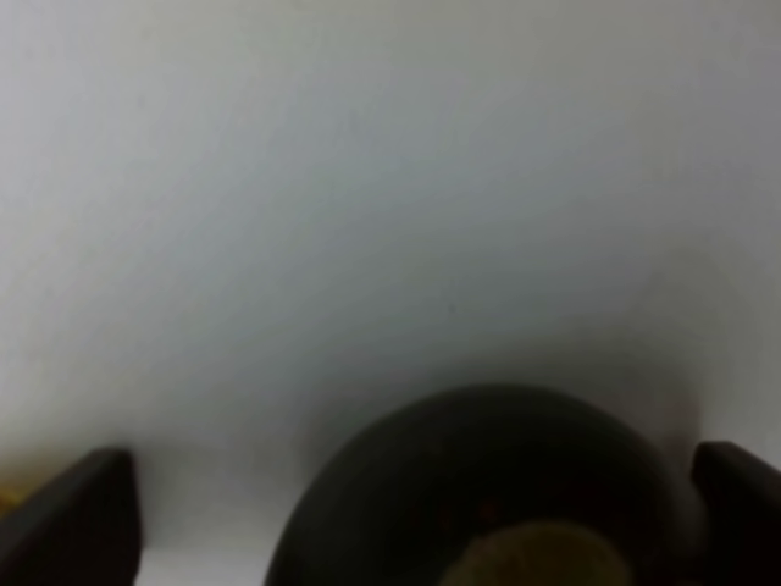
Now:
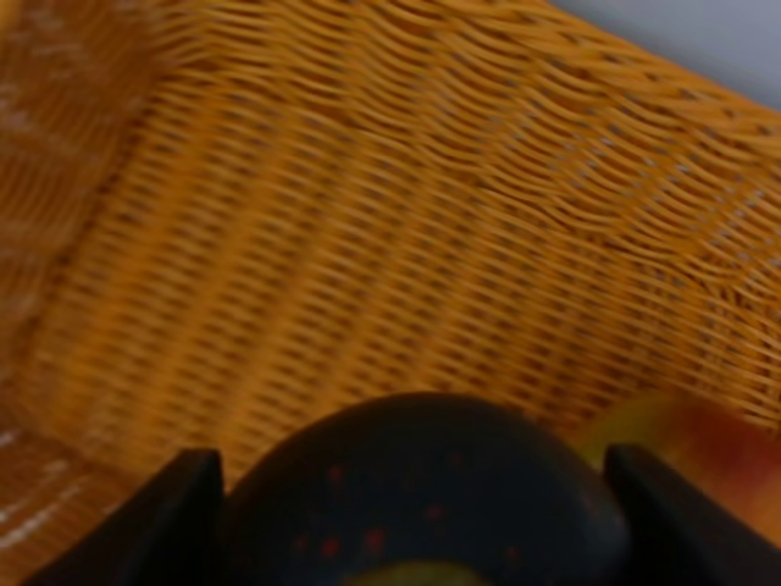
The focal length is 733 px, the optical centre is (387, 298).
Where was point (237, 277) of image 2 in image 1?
out of view
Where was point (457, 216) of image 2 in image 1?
out of view
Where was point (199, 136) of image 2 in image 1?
out of view
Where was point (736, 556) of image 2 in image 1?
on the gripper
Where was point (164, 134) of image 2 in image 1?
out of view
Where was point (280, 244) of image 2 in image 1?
out of view
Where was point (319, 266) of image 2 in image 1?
out of view
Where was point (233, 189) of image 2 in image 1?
out of view
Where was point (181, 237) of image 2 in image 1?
out of view
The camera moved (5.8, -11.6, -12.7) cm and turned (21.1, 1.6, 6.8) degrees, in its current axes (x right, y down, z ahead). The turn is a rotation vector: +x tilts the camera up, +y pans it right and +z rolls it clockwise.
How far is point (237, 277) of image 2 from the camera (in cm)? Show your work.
Match in image 1: out of view, so can't triangulate
Depth by eye ≈ 25.1 cm
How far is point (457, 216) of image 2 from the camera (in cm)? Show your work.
Match in image 1: out of view, so can't triangulate
Depth by eye ≈ 26.1 cm
